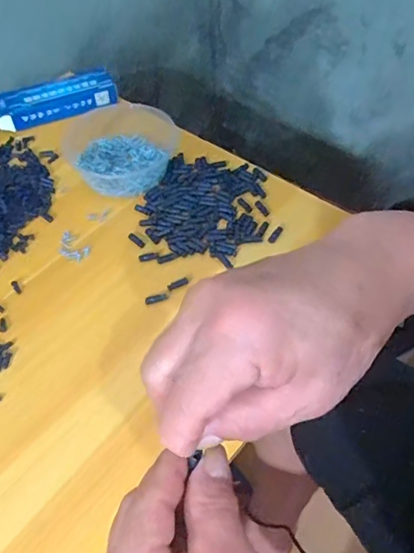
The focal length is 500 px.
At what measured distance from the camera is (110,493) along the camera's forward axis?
1.392 ft

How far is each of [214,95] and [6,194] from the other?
602 millimetres

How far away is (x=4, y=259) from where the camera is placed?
0.562 m

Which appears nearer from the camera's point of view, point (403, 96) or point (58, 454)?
point (58, 454)

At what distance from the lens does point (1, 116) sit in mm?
684

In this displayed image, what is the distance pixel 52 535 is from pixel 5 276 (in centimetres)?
28.0

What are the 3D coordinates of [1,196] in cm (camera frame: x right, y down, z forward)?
(-25.6, -10.0, 61.2)

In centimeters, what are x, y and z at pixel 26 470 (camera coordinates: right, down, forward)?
(-16.0, 17.2, 42.7)

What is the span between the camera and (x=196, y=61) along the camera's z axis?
1.030 metres

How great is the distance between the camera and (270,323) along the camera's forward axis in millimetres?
193

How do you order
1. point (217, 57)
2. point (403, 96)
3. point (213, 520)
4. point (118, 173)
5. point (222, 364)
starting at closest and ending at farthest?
point (222, 364) < point (213, 520) < point (118, 173) < point (403, 96) < point (217, 57)

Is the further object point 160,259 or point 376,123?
point 376,123

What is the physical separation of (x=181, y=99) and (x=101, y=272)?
65.2cm

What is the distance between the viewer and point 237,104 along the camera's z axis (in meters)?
1.076

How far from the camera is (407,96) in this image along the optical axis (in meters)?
0.863

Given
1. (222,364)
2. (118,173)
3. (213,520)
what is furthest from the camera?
(118,173)

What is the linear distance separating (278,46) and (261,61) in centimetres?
5.1

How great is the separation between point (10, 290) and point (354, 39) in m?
0.695

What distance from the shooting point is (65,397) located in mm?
471

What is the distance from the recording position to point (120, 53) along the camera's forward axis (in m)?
0.966

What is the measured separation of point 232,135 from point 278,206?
57.3 centimetres

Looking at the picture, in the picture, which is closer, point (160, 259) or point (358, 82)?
point (160, 259)

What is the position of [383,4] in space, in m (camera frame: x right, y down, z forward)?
(0.262, -0.405, 0.768)
